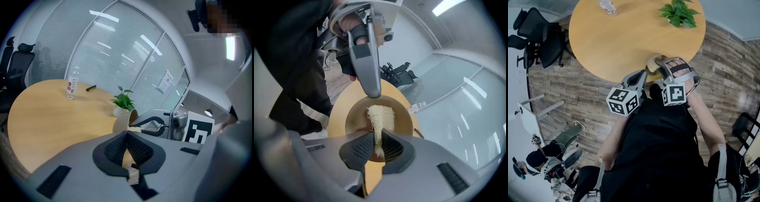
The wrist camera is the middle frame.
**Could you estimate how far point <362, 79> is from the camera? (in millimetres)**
Depth: 75 millimetres.

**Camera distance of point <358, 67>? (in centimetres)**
Roughly 6.6 centimetres from the viewpoint.

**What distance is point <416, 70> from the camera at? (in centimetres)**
It's roughly 199.2 centimetres from the lens.

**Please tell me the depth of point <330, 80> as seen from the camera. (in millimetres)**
It's about 1060 millimetres away.

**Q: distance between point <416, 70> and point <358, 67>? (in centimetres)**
My estimate is 266.3 centimetres.

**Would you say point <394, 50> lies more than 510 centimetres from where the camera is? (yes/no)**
No.

